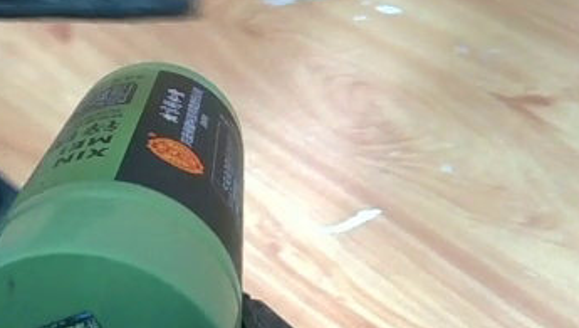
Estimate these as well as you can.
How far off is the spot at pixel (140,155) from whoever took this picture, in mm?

131 mm or so.

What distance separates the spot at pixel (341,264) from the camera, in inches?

Depth: 15.5 in.

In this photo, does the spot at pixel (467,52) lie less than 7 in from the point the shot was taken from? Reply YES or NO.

NO

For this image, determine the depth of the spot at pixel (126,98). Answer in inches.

That's 6.2 in.

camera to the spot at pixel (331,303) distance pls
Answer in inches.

Around 15.8 in.

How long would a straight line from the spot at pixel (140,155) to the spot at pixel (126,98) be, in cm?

3.2 cm

